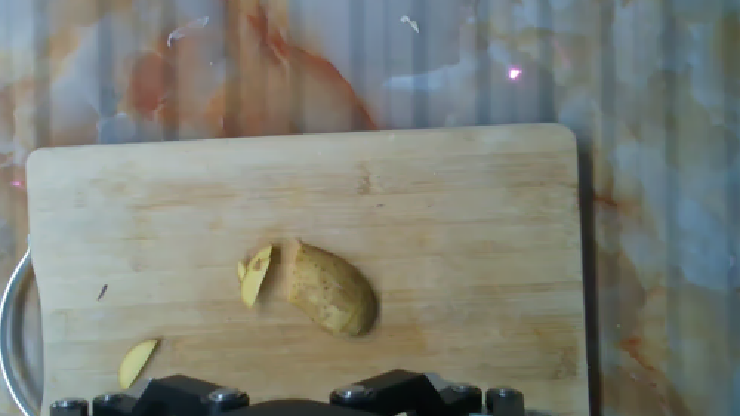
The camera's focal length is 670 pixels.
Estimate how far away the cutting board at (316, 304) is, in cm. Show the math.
True span ≈ 32.7 cm
Edge pixels: (44, 317), (582, 292)
Span in pixels = √((582 − 44)² + (317 − 292)²) = 539 px
Distance from the camera = focal length × true span / span in pixels = 670 × 32.7 / 539 = 40.6 cm
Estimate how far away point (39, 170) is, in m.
0.41
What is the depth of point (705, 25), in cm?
42.7
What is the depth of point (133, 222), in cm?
40.5
